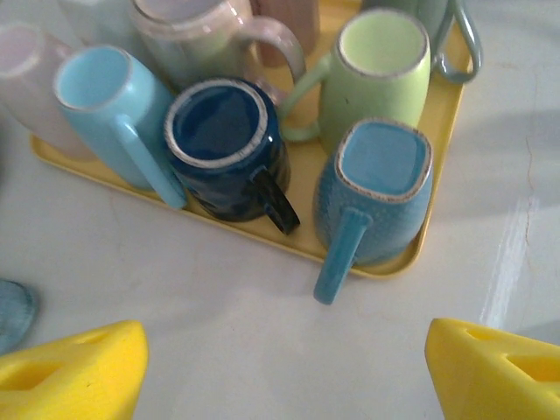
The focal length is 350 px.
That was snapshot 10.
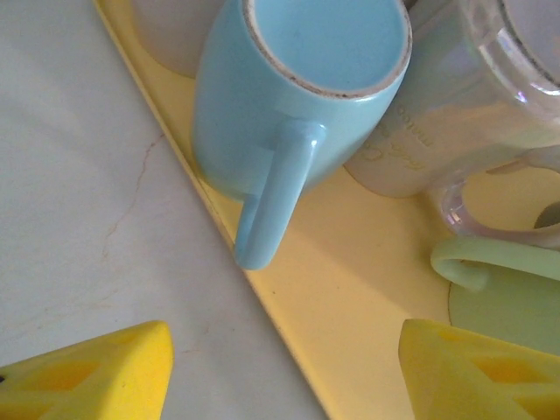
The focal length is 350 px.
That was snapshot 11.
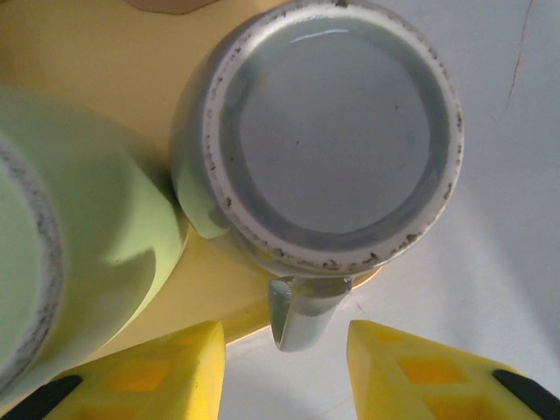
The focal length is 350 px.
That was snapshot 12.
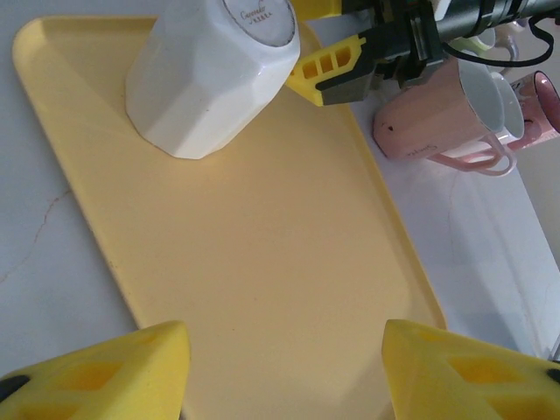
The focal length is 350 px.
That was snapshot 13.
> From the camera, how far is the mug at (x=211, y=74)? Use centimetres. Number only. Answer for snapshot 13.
18.2
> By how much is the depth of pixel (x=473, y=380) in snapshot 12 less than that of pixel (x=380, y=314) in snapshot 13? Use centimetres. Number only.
26.6
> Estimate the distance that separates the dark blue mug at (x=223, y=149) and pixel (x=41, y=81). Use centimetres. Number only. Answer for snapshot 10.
15.4
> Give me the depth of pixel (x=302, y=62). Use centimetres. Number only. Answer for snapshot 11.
10.1
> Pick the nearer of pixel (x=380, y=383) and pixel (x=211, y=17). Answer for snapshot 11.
pixel (x=211, y=17)
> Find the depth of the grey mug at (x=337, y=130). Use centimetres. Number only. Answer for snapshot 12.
6.8
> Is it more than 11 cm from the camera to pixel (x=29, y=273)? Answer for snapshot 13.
Yes.
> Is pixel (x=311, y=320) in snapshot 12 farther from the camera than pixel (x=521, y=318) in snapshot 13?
No.
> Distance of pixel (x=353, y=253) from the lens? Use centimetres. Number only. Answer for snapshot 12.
6.8
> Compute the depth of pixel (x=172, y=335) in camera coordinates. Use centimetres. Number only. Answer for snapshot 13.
8.2
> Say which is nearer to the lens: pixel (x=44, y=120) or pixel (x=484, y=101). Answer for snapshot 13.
pixel (x=44, y=120)
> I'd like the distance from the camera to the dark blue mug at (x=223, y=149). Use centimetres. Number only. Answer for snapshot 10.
22.4
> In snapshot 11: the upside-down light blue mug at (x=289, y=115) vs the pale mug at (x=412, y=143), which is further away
pale mug
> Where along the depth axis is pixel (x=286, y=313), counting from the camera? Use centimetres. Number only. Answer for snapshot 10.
26.8
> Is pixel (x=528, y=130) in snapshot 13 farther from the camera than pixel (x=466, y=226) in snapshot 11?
Yes.
